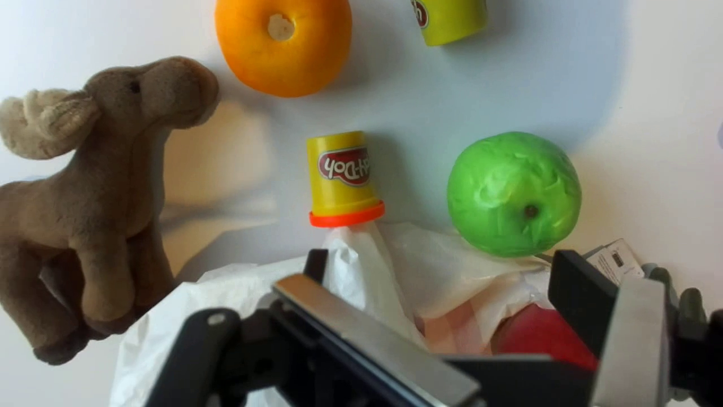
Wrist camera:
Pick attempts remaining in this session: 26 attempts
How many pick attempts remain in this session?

There are 26 attempts remaining in this session.

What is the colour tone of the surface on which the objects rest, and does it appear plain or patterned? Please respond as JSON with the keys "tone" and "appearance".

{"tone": "pale, whitish", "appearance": "plain"}

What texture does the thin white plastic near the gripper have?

Crinkled and wrinkled

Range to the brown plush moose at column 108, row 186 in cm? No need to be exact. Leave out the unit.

26

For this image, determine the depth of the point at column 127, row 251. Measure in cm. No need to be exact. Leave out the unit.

28

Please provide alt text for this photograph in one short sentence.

A robot gripper is positioned above a pale surface holding a plush animal, fruit-like items, small tubs and a plastic bag.

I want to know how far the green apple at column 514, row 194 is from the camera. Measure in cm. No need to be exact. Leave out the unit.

22

